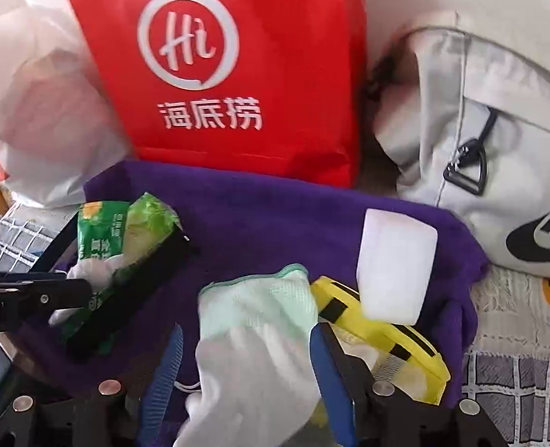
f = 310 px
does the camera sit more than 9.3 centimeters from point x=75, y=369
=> yes
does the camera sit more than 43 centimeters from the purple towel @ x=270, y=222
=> no
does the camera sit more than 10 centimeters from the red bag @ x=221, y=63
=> yes
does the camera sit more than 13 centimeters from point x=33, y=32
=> yes
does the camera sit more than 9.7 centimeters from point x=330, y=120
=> yes
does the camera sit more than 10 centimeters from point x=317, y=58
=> yes
